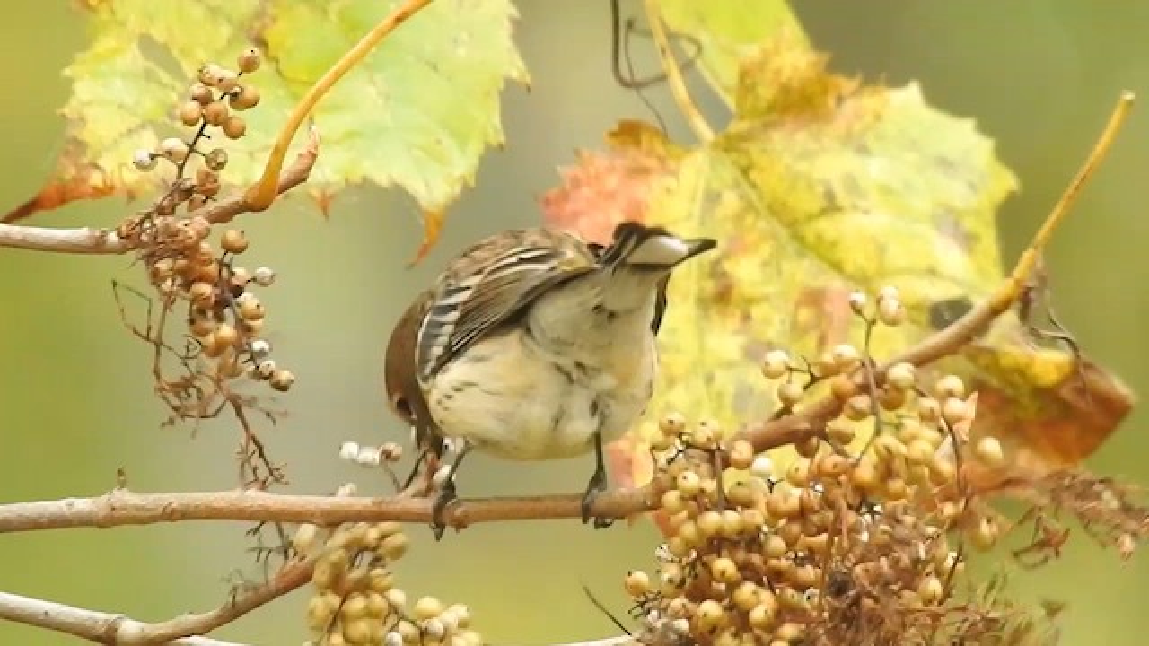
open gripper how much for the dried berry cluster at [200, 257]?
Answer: The dried berry cluster at [200, 257] measures 3 centimetres across.
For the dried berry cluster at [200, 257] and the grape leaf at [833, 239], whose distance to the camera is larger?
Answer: Of the dried berry cluster at [200, 257] and the grape leaf at [833, 239], the one with the larger depth is the grape leaf.
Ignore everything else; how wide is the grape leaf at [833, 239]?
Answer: From the image, the width of the grape leaf at [833, 239] is estimated at 11 centimetres.
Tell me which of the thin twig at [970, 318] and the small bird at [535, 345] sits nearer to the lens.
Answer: Comparing the thin twig at [970, 318] with the small bird at [535, 345], the nearer to the camera is the thin twig.
